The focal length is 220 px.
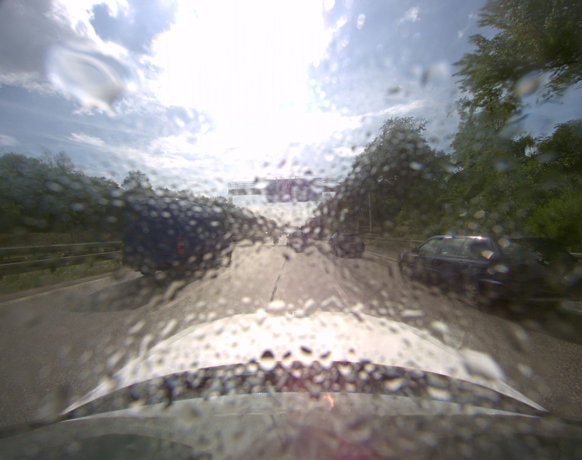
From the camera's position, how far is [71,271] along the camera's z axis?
754cm

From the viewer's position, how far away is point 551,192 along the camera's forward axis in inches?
481

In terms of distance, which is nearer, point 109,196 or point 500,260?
point 500,260

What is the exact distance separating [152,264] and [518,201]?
19078 millimetres

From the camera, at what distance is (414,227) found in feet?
73.3

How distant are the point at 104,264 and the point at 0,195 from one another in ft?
155

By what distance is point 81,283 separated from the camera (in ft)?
22.8

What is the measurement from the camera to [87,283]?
267 inches

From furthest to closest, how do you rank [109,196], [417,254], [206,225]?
1. [109,196]
2. [206,225]
3. [417,254]

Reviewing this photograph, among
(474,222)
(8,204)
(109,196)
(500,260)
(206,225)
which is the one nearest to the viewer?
(500,260)

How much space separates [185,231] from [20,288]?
4.34m

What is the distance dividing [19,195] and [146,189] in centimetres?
2494

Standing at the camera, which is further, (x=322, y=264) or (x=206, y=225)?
(x=322, y=264)

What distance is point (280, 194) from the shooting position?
30849 millimetres

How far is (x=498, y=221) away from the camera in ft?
42.3

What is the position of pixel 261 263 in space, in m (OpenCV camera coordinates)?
(-1.62, 1.65, 10.50)

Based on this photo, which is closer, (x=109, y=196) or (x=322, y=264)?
(x=322, y=264)

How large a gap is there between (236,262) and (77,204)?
5057 centimetres

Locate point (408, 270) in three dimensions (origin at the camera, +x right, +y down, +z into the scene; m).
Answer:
(3.39, 1.23, 6.51)

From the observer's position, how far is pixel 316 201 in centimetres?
3111

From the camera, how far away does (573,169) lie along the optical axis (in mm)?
12045

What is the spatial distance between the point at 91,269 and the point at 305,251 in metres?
11.8

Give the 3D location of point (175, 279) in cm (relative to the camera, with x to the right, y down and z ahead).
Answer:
(-355, 149, 648)
